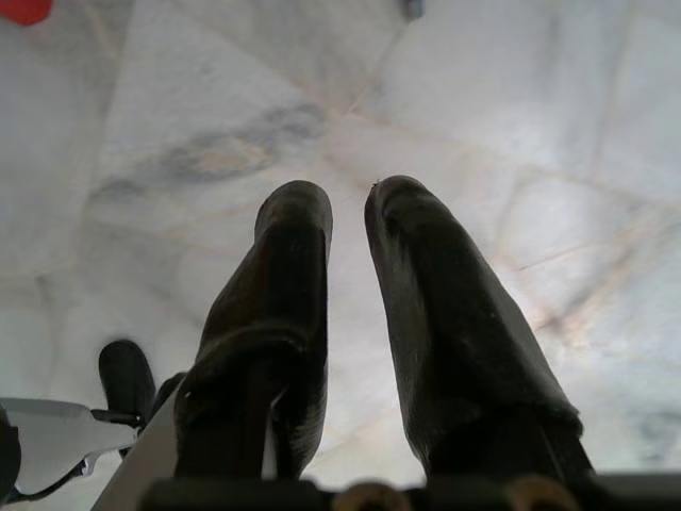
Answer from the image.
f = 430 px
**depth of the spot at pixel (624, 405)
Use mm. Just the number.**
685

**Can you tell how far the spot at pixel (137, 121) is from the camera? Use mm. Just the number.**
643

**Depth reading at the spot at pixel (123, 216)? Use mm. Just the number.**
650

